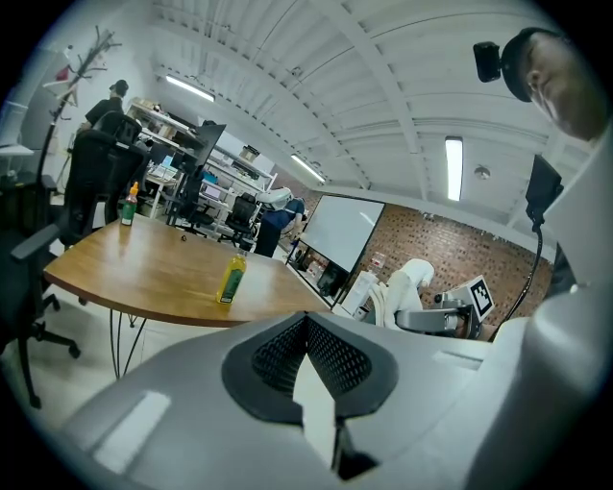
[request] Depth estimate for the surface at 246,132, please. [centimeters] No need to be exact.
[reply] Close to 310 cm.
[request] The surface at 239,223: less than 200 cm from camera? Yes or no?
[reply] No.
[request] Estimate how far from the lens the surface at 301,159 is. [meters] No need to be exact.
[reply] I'd estimate 3.15 m.
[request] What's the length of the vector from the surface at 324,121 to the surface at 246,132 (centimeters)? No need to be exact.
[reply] The distance is about 229 cm.
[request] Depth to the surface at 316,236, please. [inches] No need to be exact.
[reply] That's 84 in.
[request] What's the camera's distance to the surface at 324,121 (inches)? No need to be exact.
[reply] About 83 in.
